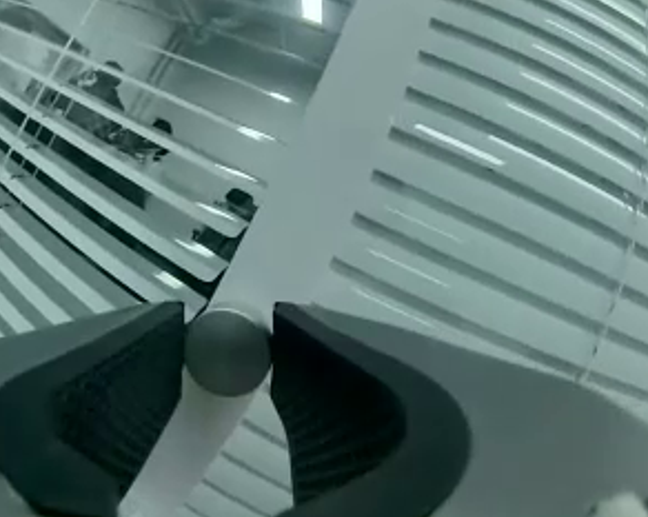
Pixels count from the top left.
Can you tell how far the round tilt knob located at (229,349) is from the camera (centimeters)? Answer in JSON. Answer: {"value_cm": 12.7}
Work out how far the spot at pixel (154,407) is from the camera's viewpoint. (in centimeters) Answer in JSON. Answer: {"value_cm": 10.3}
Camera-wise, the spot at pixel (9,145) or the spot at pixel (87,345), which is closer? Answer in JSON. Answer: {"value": "spot at pixel (87,345)"}
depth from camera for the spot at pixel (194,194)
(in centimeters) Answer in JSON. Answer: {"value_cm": 15.1}
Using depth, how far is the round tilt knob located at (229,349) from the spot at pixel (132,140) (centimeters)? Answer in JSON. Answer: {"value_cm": 11.7}
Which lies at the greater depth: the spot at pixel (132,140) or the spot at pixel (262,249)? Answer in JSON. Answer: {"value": "spot at pixel (132,140)"}
